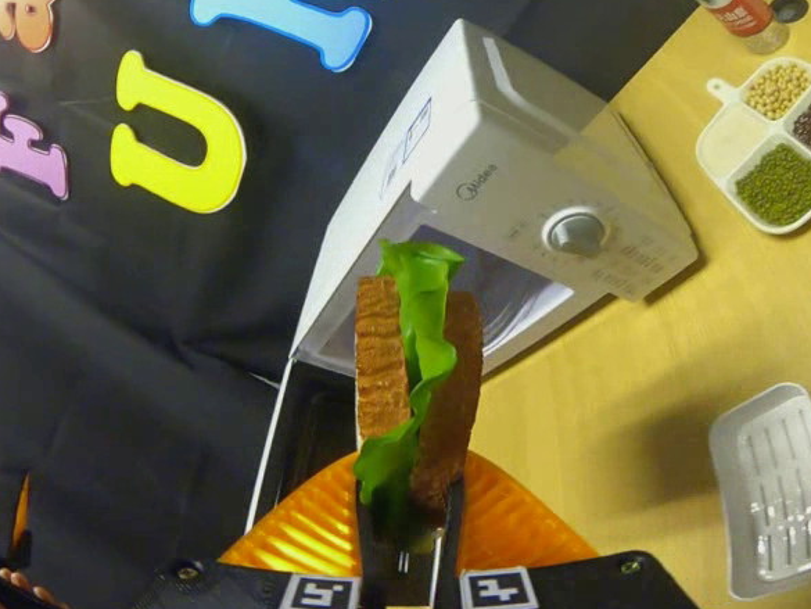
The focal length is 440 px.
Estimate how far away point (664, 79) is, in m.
0.43
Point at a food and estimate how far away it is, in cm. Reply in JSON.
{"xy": [770, 197], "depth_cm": 26.1}
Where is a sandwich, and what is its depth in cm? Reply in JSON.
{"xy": [401, 475], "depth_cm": 10.8}
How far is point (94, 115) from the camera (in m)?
0.64
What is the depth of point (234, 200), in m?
0.75
